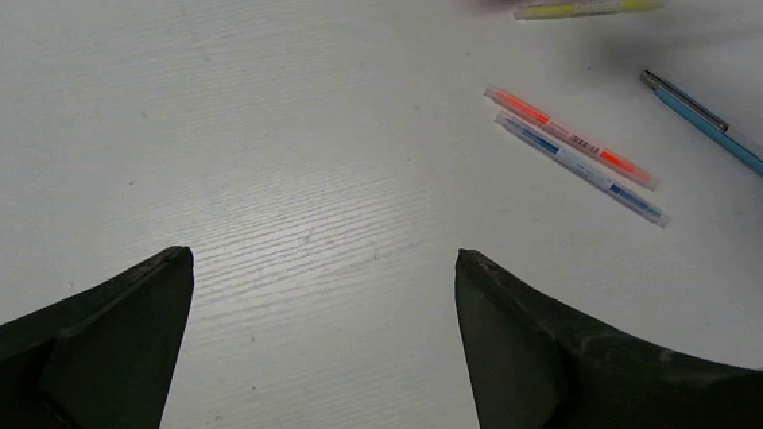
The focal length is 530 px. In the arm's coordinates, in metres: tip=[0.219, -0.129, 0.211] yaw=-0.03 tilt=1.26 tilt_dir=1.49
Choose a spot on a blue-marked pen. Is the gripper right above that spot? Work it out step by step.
Blue-marked pen: at (514, 124)
Where the gripper would land: (277, 339)
Offset right in the picture ≈ 0.175 m
Offset up in the picture ≈ 0.166 m
Picture right, in the arm's axes = (cos(yaw), sin(yaw)) = (cos(-0.03), sin(-0.03)) = (1.000, -0.030)
Picture up, in the arm's axes = (-sin(yaw), cos(yaw)) = (0.030, 1.000)
Move = offset right · picture right + offset up · picture up = 0.175 · (1.000, -0.030) + 0.166 · (0.030, 1.000) = (0.180, 0.161) m
Target = tip + move = (0.219, -0.129) + (0.180, 0.161) = (0.399, 0.032) m
Distance to move = √(0.180² + 0.161²) = 0.241 m
Lined up (within 0.02 m)? 0.241 ≥ 0.02, so no
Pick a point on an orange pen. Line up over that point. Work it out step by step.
Orange pen: at (502, 97)
Where the gripper would land: (277, 339)
Offset right in the picture ≈ 0.167 m
Offset up in the picture ≈ 0.189 m
Picture right, in the arm's axes = (cos(yaw), sin(yaw)) = (cos(-0.03), sin(-0.03)) = (1.000, -0.030)
Picture up, in the arm's axes = (-sin(yaw), cos(yaw)) = (0.030, 1.000)
Move = offset right · picture right + offset up · picture up = 0.167 · (1.000, -0.030) + 0.189 · (0.030, 1.000) = (0.173, 0.184) m
Target = tip + move = (0.219, -0.129) + (0.173, 0.184) = (0.392, 0.055) m
Distance to move = √(0.173² + 0.184²) = 0.253 m
Lined up before the move (within 0.02 m)? 0.253 ≥ 0.02, so no
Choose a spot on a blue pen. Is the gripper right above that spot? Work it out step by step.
Blue pen: at (715, 127)
Where the gripper would land: (277, 339)
Offset right in the picture ≈ 0.351 m
Offset up in the picture ≈ 0.177 m
Picture right, in the arm's axes = (cos(yaw), sin(yaw)) = (cos(-0.03), sin(-0.03)) = (1.000, -0.030)
Picture up, in the arm's axes = (-sin(yaw), cos(yaw)) = (0.030, 1.000)
Move = offset right · picture right + offset up · picture up = 0.351 · (1.000, -0.030) + 0.177 · (0.030, 1.000) = (0.356, 0.166) m
Target = tip + move = (0.219, -0.129) + (0.356, 0.166) = (0.575, 0.037) m
Distance to move = √(0.356² + 0.166²) = 0.393 m
Lined up (within 0.02 m)? 0.393 ≥ 0.02, so no
